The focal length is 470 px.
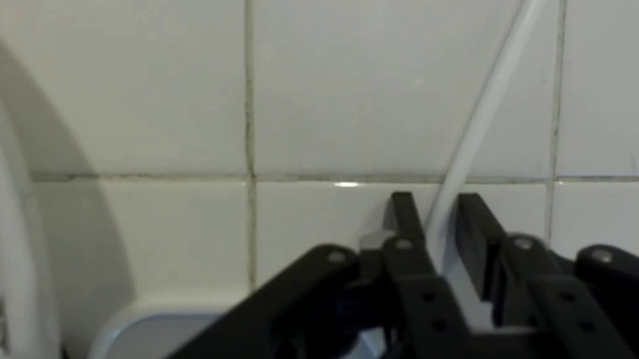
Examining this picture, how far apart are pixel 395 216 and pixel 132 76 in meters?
0.109

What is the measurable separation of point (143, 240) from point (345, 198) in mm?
79

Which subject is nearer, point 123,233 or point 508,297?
point 508,297

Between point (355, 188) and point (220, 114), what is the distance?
5.8 centimetres

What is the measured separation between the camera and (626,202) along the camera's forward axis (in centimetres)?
18.1

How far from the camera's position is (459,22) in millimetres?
173

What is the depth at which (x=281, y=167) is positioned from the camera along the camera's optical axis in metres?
0.182

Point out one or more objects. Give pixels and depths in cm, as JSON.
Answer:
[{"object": "slanted rod", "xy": [498, 80], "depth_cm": 17.6}, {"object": "bowl", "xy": [19, 300], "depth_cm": 10.0}]

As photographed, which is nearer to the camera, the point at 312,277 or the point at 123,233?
the point at 312,277

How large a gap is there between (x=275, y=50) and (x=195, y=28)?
3.0cm

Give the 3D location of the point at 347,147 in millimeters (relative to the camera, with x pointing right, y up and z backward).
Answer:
(11, 13, -181)

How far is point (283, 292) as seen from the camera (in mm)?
107

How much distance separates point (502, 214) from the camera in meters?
0.183

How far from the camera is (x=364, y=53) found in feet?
0.577

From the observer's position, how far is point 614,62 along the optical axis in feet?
0.570

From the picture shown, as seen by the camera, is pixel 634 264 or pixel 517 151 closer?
pixel 634 264

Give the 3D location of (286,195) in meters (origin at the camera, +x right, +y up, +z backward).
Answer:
(-0.012, -0.006, -0.183)

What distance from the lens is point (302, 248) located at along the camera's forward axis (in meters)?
0.185
